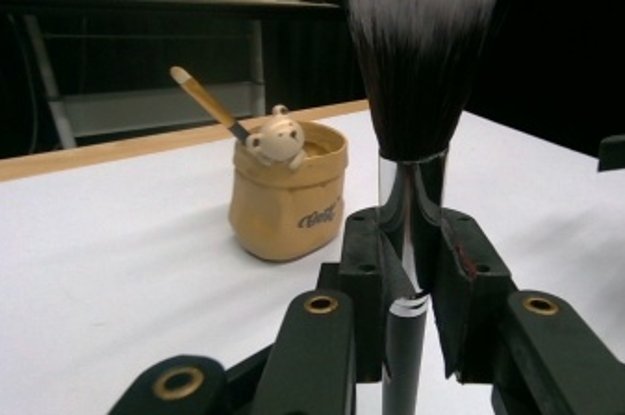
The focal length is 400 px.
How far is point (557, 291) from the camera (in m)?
0.288
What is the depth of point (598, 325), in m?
0.264
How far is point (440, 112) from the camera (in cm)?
7.7
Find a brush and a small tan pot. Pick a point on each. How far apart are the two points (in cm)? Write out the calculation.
Brush: at (186, 80), depth ≈ 21.7 cm
Small tan pot: at (286, 202), depth ≈ 25.9 cm
Offset across the image ≈ 7.9 cm
Depth offset = 25.9 − 21.7 = 4.2 cm
Total distance = √(offset across the image² + depth offset²) = √(7.9² + 4.2²) = 8.9 cm
